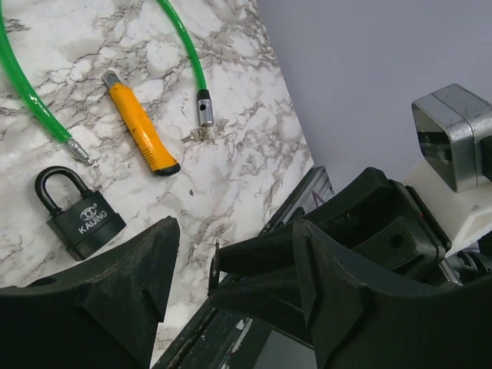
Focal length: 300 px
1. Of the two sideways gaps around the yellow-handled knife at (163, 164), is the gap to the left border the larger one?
no
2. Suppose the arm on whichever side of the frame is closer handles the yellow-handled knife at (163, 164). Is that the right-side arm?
no
